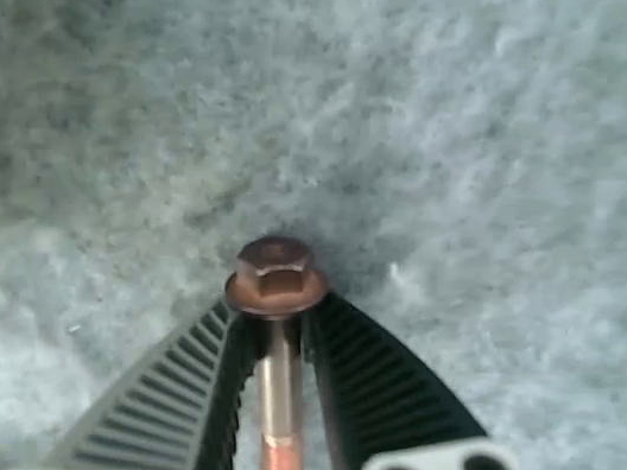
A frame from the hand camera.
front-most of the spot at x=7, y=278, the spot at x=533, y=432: spot at x=7, y=278
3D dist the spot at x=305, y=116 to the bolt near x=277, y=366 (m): 0.054
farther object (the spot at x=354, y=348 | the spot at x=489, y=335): spot at x=489, y=335
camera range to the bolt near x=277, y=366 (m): 0.118
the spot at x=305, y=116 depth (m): 0.111
